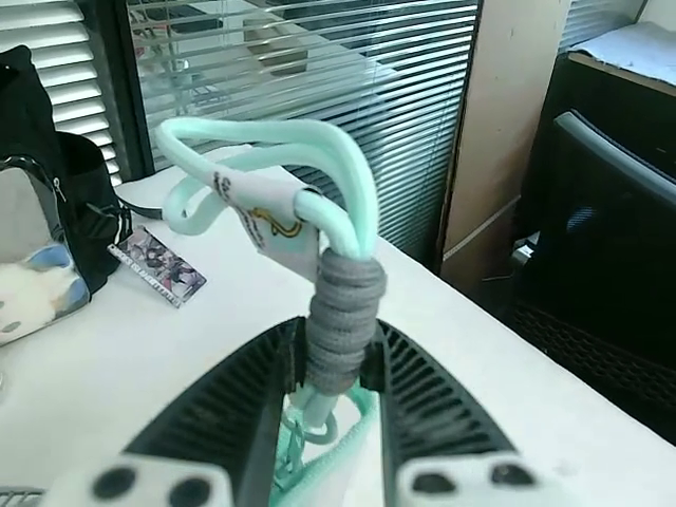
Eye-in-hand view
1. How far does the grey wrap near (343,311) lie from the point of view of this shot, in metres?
Approximately 0.118 metres.
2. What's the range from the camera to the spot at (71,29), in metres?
Depth: 0.552 metres.
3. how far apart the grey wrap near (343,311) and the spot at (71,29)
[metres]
I get 0.605 metres.
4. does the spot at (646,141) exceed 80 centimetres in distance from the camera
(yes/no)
Yes.
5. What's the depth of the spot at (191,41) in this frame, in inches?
It's roughly 26.1 inches from the lens.
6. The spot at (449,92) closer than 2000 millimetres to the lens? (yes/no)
Yes.
